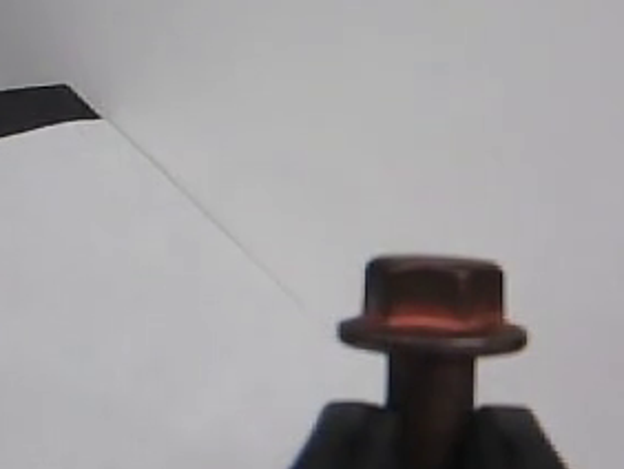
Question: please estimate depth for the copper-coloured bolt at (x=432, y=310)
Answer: About 0.110 meters.

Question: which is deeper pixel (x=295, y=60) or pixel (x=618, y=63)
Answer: Pixel (x=295, y=60).

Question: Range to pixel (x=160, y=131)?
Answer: About 0.821 meters.

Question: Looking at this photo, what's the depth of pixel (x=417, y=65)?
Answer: About 0.712 meters.

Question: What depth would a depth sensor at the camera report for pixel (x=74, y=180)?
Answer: About 0.755 meters.

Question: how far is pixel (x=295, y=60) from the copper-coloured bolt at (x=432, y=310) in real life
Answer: About 0.657 meters.

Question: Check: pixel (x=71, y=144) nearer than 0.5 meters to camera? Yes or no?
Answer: No.

